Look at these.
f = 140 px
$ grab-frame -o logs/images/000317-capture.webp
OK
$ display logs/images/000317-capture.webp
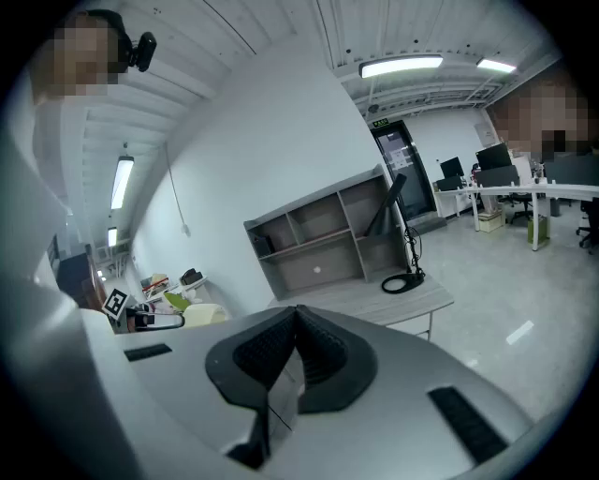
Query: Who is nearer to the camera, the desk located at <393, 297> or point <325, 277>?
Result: The desk located at <393, 297>
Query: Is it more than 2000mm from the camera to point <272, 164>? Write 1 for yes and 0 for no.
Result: 0
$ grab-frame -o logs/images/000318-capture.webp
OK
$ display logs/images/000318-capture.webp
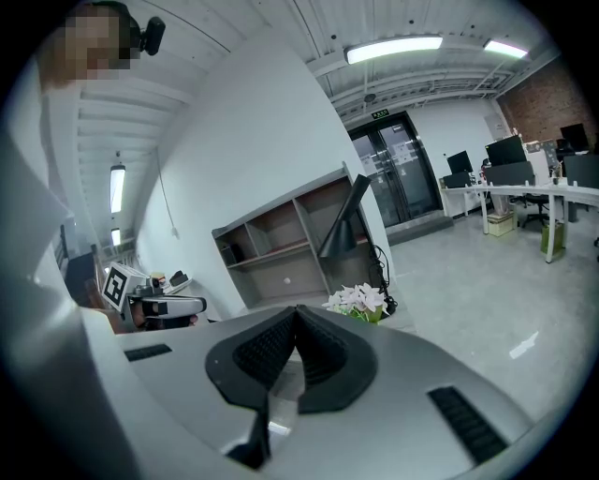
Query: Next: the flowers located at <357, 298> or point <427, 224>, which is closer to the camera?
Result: The flowers located at <357, 298>
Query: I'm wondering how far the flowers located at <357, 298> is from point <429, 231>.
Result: Around 3158mm
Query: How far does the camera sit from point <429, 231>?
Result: Around 2287mm
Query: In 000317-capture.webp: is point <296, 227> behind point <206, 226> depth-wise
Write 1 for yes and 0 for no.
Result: 0
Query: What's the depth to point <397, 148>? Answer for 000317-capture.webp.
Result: Around 2669mm
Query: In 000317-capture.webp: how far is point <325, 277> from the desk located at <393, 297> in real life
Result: Around 486mm
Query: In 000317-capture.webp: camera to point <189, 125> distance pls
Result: Around 1096mm
